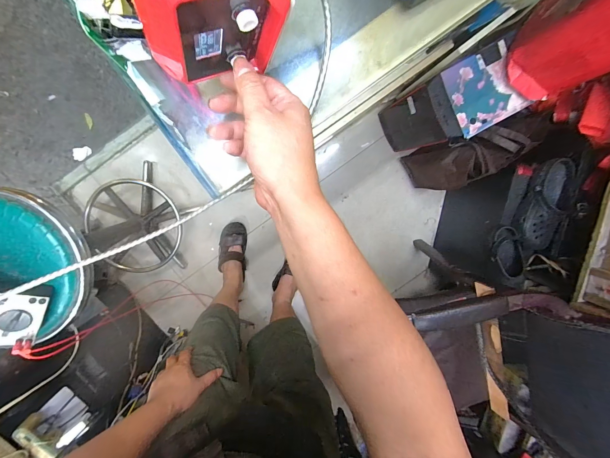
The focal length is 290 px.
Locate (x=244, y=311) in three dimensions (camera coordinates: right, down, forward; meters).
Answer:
(-0.287, 0.389, 1.356)

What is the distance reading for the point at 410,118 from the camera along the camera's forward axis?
107.8 cm

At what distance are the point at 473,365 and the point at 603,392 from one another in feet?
1.157

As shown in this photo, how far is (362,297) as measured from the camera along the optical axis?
246 millimetres

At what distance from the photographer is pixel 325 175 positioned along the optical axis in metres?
1.275

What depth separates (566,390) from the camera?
675mm

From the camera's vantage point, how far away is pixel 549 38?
687 mm

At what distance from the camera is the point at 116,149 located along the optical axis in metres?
1.143

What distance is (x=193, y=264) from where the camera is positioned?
1260 millimetres

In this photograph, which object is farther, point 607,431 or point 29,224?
point 607,431

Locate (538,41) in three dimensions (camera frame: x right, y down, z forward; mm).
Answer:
(581, -466, 715)

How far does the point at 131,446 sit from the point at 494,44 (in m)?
1.207

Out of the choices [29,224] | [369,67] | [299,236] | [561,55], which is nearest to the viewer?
[299,236]

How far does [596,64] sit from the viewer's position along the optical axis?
663 millimetres

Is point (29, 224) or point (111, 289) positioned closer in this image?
point (29, 224)

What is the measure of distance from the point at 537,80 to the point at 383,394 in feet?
3.117

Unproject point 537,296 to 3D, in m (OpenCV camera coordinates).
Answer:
(0.518, 0.151, 0.639)

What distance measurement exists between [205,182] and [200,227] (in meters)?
0.951

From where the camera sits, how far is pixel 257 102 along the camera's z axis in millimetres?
245

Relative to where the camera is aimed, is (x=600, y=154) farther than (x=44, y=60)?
No

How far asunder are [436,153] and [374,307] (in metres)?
1.040

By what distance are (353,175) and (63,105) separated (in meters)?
1.289

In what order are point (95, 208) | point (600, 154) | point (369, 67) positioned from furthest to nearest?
point (95, 208)
point (600, 154)
point (369, 67)
